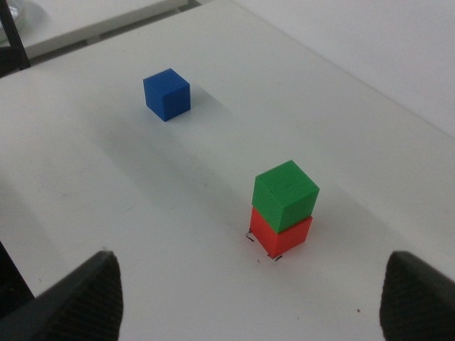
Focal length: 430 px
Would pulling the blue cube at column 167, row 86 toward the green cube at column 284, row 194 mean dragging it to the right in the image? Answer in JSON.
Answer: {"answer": "yes"}
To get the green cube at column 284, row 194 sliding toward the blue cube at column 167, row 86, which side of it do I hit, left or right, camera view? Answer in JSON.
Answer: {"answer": "right"}
